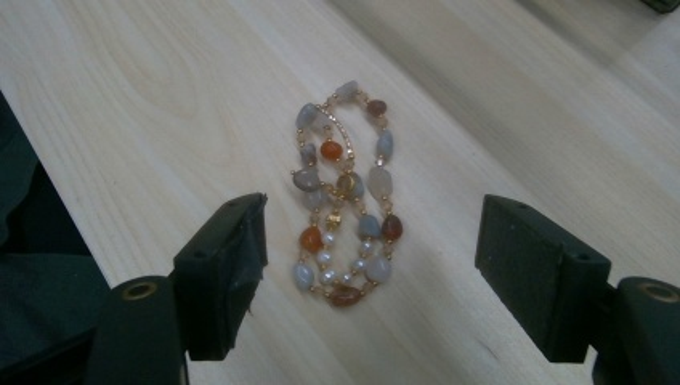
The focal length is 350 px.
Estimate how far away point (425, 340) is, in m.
0.122
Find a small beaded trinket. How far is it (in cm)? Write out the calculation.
Location: (326, 196)
Endpoints: (345, 84), (348, 305)
Apparent span = sqrt((348 - 345)^2 + (305 - 84)^2) = 221 px
Physical span ≈ 9.1 cm
Depth = focal length * physical span / apparent span = 350 * 9.1 / 221 = 14.4 cm
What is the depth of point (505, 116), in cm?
14.9
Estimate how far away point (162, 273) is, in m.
0.131
